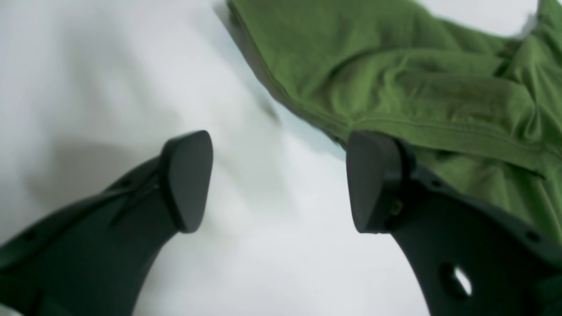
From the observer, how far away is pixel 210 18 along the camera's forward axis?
0.21m

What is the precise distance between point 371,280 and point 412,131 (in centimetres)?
11.9

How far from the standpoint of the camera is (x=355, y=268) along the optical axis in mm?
167

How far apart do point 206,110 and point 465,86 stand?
0.22m

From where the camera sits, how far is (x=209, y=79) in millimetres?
198

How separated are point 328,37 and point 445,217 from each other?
19.6 cm

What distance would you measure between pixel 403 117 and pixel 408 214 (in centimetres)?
14.2

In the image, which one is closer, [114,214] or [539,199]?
[114,214]

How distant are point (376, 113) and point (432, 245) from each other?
0.14 metres

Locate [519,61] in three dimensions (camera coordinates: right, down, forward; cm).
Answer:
(21.7, -9.2, 21.7)

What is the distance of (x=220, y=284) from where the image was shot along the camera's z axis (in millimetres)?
156

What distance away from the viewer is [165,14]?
8.43 inches

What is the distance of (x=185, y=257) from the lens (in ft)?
0.52

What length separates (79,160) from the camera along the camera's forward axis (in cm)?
16.9

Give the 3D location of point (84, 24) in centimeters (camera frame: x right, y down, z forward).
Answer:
(-17.5, -11.9, 20.4)

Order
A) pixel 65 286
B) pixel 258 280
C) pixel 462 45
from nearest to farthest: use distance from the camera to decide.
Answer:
1. pixel 65 286
2. pixel 258 280
3. pixel 462 45

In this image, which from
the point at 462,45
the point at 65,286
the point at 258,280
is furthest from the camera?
the point at 462,45

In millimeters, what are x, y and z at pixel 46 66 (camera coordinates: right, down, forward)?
(-194, -76, 189)

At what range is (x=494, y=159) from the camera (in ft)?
0.64

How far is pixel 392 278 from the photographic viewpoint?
0.17 meters

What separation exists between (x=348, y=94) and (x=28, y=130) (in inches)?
9.60

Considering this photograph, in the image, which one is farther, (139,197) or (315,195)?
(315,195)
